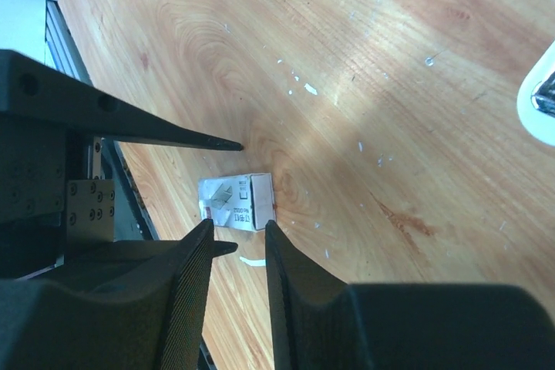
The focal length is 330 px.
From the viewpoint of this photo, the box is 185 millimetres away.
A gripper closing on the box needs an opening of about 30 millimetres.
